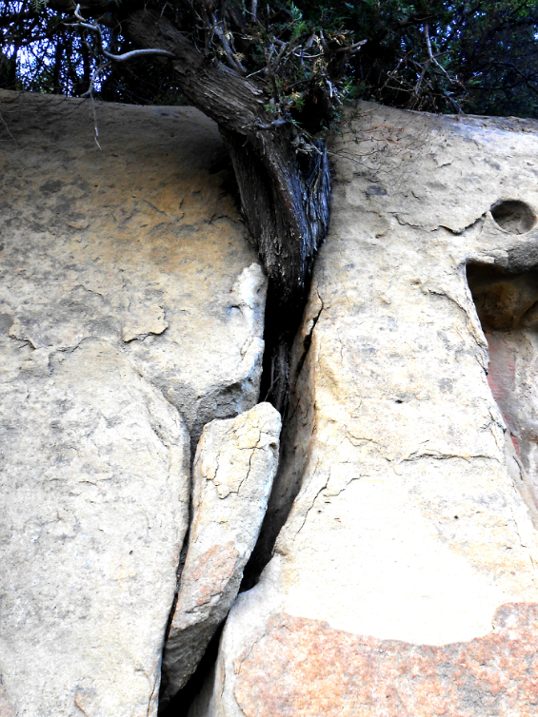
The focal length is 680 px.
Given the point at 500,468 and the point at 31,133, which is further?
the point at 31,133

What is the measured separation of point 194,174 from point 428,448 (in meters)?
1.36

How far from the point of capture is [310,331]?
234cm

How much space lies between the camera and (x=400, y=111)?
9.58 ft

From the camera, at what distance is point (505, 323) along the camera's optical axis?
9.17 feet

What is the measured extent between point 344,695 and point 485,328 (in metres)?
1.67

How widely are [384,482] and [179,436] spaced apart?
610 millimetres

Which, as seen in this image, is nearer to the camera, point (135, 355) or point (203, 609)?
point (203, 609)

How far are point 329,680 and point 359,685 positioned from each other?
7 centimetres

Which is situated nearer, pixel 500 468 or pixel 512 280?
pixel 500 468

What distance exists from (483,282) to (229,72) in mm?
1211

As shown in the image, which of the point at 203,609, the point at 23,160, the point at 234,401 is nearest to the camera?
the point at 203,609

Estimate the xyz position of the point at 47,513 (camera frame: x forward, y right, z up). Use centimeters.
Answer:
(182, -59, -42)

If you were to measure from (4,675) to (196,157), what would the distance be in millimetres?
1896

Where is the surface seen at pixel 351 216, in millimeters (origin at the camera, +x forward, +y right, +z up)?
(2580, 310, 533)

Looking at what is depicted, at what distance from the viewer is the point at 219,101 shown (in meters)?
2.28

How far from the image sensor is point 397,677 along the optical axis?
1.63 m

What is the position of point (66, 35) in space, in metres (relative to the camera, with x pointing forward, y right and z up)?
(3.17, -0.93, 1.48)

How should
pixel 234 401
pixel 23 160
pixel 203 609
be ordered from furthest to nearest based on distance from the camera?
pixel 23 160, pixel 234 401, pixel 203 609

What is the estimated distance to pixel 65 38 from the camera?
318cm

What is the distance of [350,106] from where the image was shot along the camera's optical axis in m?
2.76

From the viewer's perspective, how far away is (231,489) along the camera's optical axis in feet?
6.16

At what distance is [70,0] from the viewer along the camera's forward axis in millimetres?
2226
